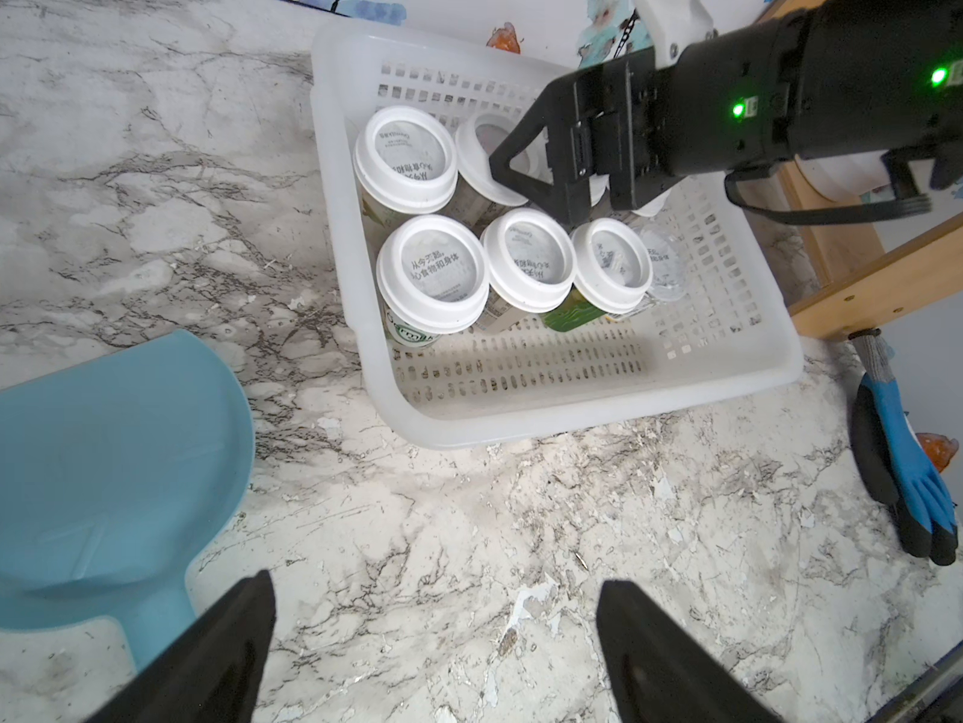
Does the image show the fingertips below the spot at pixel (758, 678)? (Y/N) N.
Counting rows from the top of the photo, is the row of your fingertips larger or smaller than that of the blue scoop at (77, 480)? Larger.
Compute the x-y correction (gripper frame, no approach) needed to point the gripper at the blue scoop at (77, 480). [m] Left: 0.19 m and down: 0.06 m.
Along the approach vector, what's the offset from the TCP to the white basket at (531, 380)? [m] 0.24 m.
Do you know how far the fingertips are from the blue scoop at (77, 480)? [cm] 23 cm.
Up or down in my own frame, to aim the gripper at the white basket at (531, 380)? Down.
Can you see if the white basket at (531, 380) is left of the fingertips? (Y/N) N.
